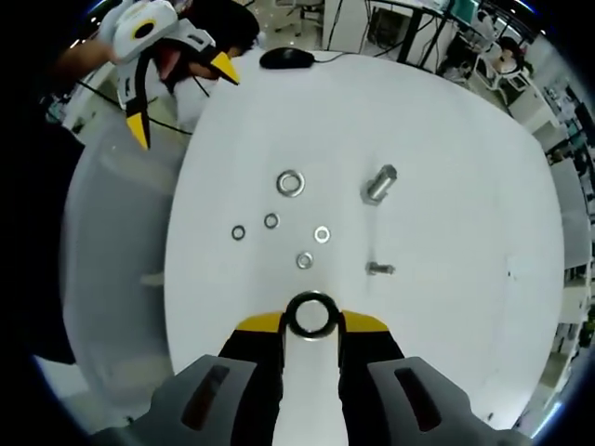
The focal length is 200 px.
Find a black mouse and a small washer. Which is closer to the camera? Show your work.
Black mouse: pixel (280, 58), depth ≈ 27.3 cm
Small washer: pixel (290, 181), depth ≈ 24.4 cm
Depths: 24.4 < 27.3
Answer: small washer
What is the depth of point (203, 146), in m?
0.261
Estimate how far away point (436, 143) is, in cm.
25.6
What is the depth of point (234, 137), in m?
0.261
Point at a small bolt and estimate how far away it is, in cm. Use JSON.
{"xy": [373, 268], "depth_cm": 20.6}
